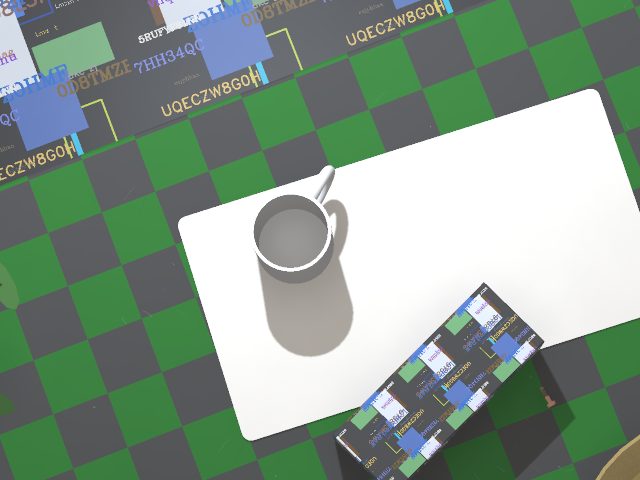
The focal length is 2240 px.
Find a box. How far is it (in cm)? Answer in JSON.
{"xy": [439, 388], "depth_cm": 190.6}
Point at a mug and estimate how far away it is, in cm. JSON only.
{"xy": [295, 232], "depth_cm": 199.6}
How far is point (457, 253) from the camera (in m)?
1.992
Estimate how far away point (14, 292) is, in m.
1.768
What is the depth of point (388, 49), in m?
2.024
